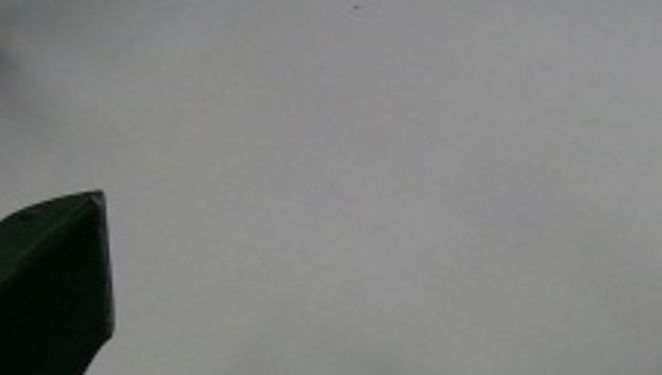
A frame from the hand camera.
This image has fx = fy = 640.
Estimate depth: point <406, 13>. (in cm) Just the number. 26.3
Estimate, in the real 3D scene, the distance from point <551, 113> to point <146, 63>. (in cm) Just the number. 18.6
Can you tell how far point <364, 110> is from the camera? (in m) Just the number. 0.237
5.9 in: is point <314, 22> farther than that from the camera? Yes.
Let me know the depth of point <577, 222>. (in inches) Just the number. 7.2
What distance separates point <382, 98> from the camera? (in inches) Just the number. 9.3
